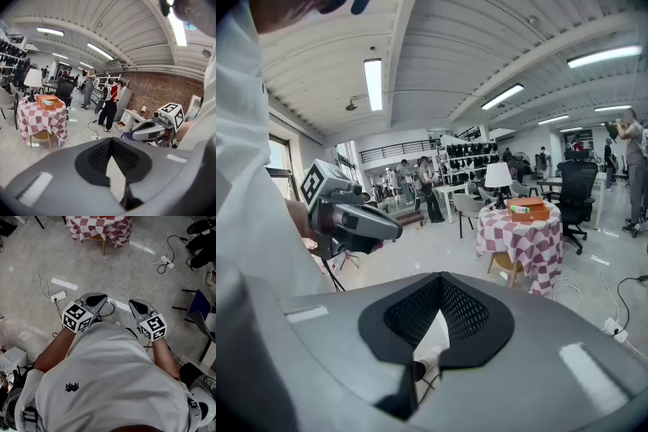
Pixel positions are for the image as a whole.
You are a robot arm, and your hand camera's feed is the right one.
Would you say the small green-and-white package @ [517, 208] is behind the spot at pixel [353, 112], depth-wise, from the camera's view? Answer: Nope
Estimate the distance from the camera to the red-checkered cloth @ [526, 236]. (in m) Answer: 0.61
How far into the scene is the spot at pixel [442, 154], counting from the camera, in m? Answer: 3.68
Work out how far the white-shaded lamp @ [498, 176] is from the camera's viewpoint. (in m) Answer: 0.82
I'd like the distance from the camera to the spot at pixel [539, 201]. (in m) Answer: 0.70
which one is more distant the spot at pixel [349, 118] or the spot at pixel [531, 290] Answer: spot at pixel [349, 118]
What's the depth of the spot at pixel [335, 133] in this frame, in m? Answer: 2.90
